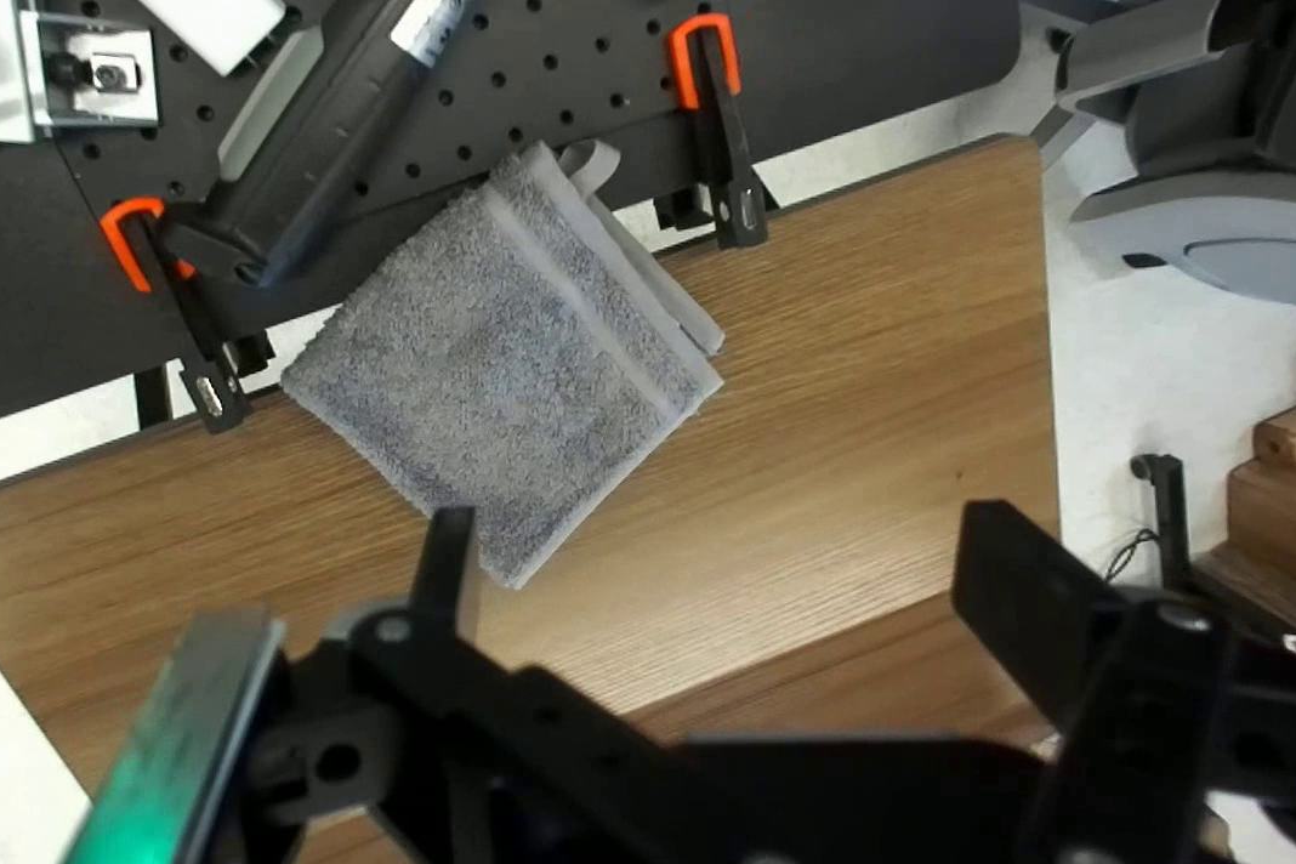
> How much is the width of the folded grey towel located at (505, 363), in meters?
0.182 m
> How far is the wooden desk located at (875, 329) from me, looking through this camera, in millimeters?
512 mm
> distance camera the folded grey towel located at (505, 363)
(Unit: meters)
0.464 m
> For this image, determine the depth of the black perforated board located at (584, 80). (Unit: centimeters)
42.1 cm
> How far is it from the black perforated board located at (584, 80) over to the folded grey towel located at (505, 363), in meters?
0.143 m
